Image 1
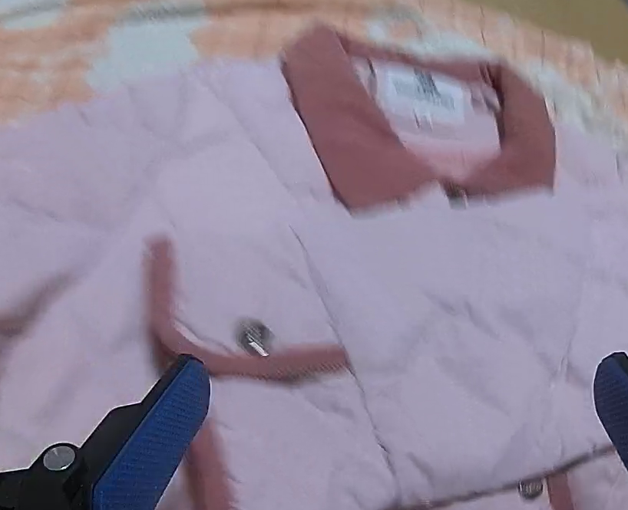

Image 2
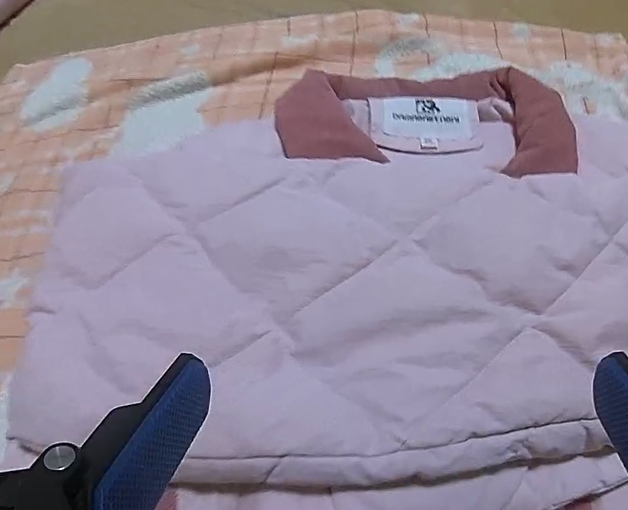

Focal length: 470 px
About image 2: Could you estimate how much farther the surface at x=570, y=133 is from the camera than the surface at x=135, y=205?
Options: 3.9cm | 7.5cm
7.5cm
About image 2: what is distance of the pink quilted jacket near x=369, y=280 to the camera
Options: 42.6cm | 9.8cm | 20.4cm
20.4cm
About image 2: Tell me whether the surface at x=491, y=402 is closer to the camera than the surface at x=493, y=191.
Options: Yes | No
Yes
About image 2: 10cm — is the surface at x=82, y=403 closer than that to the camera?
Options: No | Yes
No
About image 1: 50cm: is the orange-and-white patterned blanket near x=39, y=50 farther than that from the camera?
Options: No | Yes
No
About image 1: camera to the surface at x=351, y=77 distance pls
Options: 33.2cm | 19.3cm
33.2cm
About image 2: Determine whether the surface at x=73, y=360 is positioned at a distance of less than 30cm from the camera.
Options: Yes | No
Yes
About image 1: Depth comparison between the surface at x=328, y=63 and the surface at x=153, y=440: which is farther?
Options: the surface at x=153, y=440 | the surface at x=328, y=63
the surface at x=328, y=63
